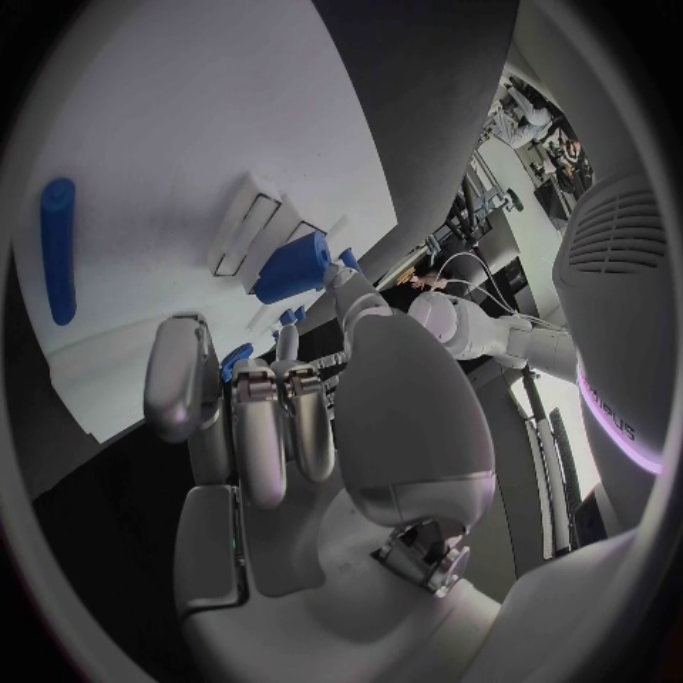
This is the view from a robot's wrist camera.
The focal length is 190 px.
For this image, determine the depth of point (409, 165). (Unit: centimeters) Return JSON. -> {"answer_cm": 16.9}
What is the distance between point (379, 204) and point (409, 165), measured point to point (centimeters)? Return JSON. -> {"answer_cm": 5.0}
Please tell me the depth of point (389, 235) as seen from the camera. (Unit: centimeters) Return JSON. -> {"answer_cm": 34.8}
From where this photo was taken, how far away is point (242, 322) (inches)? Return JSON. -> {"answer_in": 8.8}
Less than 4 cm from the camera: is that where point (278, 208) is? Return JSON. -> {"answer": false}
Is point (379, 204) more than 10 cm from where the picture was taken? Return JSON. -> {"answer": true}
